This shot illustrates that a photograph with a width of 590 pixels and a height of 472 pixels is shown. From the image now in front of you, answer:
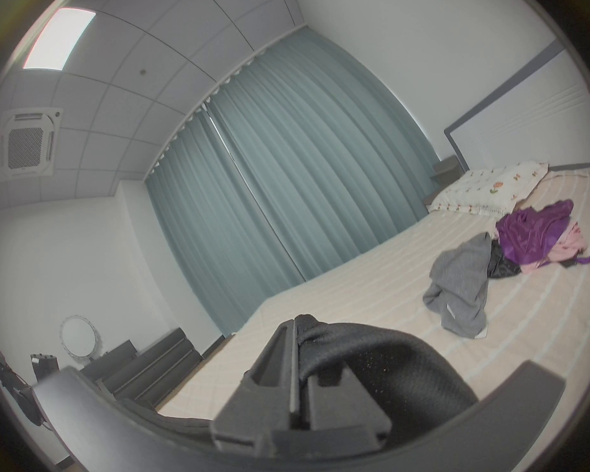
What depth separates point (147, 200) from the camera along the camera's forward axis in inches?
81.93

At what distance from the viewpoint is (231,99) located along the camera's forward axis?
5.000ft

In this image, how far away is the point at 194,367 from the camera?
1.531 m

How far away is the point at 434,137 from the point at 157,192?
136.96 inches

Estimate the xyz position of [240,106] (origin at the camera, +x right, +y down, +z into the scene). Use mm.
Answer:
(-601, -1445, 1507)

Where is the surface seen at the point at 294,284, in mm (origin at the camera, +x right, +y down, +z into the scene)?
(-6, 490, 1650)

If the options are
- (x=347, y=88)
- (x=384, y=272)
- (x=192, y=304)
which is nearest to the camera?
(x=384, y=272)

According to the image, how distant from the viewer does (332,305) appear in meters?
0.693

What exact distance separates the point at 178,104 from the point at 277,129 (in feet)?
4.600

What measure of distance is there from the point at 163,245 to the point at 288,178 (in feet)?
6.814

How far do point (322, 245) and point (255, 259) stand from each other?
725 mm

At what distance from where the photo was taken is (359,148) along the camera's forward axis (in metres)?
1.295

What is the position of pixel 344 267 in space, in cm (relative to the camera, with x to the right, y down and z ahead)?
(34.0, 21.3, 109.9)

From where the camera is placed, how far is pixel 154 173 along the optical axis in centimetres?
205.4

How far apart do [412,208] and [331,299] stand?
112.4 cm

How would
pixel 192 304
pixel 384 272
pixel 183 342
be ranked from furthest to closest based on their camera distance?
pixel 192 304
pixel 183 342
pixel 384 272

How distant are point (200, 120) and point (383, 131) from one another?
2115mm

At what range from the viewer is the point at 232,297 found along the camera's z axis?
6.283ft

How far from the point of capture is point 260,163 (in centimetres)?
155.3

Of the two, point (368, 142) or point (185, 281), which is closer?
point (368, 142)

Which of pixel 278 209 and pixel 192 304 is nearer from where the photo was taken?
pixel 278 209

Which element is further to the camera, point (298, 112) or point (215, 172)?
point (215, 172)

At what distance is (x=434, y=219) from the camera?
823 mm
